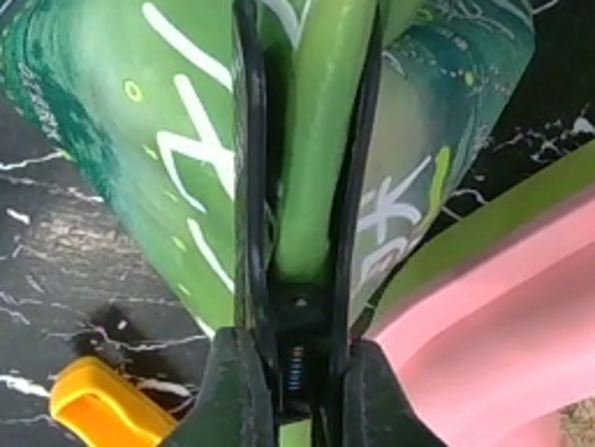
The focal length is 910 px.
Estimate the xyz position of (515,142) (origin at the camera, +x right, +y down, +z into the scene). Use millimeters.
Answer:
(78, -29, 323)

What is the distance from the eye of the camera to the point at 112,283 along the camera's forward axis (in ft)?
1.120

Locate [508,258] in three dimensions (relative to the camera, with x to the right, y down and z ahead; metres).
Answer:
(0.058, 0.010, 0.248)

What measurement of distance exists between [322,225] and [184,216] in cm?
4.5

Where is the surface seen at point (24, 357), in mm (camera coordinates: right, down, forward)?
(-106, 52, 354)

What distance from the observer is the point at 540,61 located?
31.0cm

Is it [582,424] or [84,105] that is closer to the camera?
[84,105]

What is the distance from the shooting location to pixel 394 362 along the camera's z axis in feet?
0.850

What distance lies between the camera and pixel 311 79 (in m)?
0.118

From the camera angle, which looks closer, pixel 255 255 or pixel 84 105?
pixel 255 255

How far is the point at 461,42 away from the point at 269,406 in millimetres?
103

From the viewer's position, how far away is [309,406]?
130 millimetres

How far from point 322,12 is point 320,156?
1.9cm

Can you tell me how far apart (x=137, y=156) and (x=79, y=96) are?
1.5cm

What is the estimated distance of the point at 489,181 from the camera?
1.080 feet

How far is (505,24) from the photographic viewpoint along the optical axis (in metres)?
0.207

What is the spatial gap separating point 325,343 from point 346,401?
0.016m

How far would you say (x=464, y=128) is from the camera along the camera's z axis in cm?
18.5

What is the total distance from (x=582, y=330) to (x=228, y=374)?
0.460 feet

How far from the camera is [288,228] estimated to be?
12.9 centimetres

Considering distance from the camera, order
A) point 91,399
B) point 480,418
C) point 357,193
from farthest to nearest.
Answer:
point 91,399
point 480,418
point 357,193

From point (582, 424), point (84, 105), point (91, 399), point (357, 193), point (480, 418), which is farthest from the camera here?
point (582, 424)
